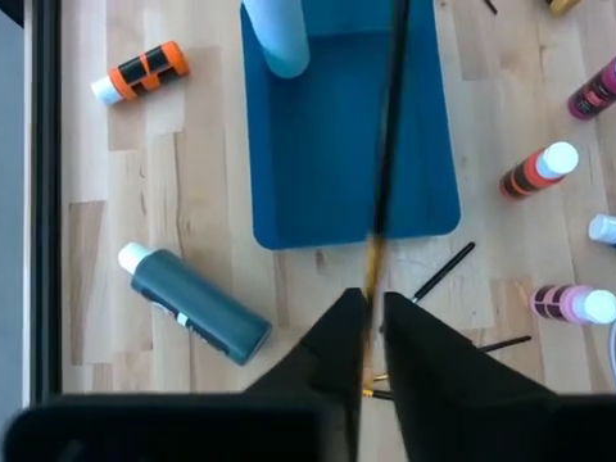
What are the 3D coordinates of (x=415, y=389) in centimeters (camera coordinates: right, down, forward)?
(2.0, 3.0, 7.6)

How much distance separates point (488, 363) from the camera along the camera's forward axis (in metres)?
0.066

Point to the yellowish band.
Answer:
(371, 262)

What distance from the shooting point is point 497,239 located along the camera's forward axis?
16.43 inches

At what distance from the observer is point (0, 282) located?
138.2 centimetres

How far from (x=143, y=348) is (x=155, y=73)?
0.287 metres

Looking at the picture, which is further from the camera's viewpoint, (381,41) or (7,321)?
(7,321)

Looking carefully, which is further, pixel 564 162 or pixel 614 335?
pixel 614 335

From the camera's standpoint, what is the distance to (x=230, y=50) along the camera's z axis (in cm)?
47.4

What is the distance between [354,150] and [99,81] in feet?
0.915

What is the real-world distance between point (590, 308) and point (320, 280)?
241 mm

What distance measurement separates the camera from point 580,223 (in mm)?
411

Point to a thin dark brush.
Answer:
(386, 143)

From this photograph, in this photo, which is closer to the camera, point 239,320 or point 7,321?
point 239,320

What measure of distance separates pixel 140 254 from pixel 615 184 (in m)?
0.490

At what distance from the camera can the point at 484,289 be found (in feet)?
1.352

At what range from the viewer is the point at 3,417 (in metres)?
1.322

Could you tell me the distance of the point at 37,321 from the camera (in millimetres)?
437

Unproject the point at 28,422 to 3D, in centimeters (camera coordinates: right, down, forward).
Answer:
(-2.4, 1.7, 3.8)
